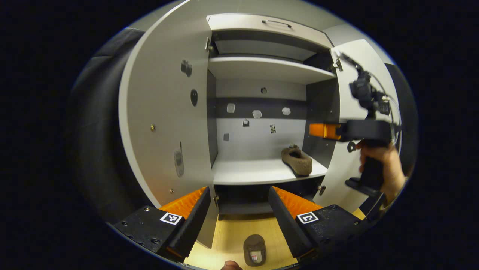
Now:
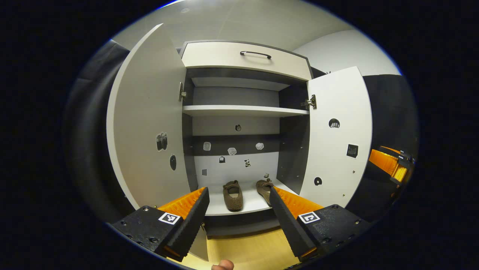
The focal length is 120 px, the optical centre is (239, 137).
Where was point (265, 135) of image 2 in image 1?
[292, 101]
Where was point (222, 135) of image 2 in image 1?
[246, 97]
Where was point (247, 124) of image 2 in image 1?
[272, 88]
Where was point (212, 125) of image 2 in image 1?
[238, 88]
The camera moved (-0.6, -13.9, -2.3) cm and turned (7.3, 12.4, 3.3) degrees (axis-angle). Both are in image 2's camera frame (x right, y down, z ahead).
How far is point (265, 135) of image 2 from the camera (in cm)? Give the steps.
In image 1: (292, 101)
Lens distortion: too large to triangulate
Depth by eye: about 65.8 cm
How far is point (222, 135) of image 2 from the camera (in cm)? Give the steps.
In image 1: (246, 97)
Lens distortion: too large to triangulate
Depth by eye: about 61.4 cm
